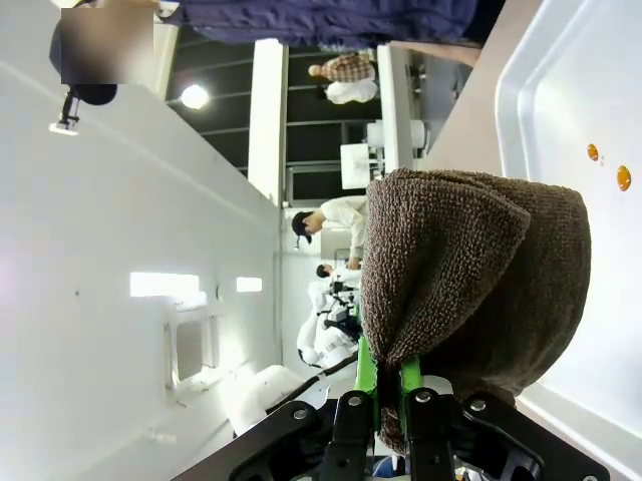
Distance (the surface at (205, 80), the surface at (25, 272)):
18.1 ft.
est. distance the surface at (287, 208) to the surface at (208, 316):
10.0 ft.
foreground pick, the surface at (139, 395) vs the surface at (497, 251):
The surface at (497, 251).
